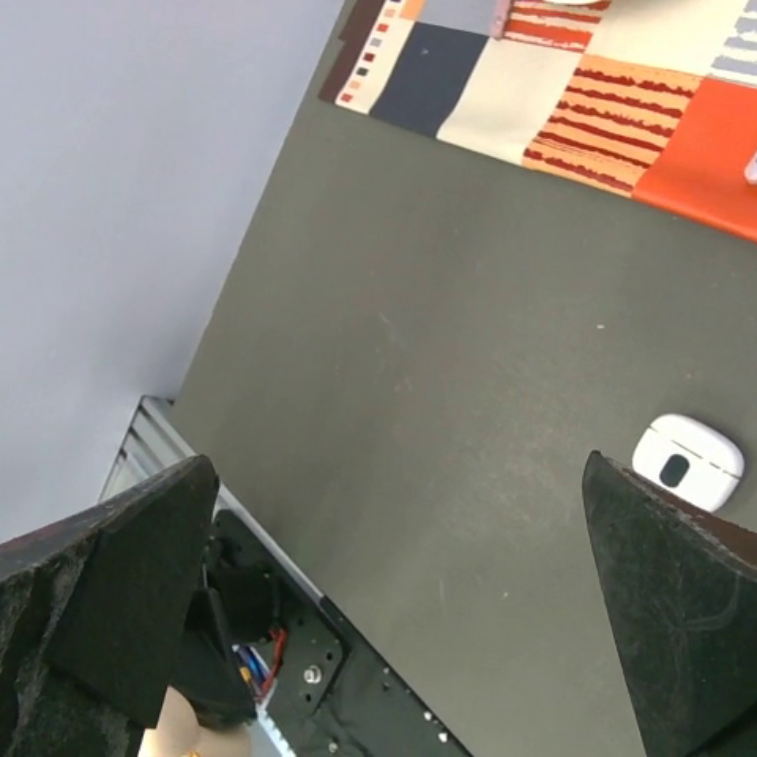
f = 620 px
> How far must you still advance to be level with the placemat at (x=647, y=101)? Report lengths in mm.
312 mm
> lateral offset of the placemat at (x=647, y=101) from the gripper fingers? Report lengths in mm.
155 mm to the right
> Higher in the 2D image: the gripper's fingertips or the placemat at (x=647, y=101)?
the placemat at (x=647, y=101)
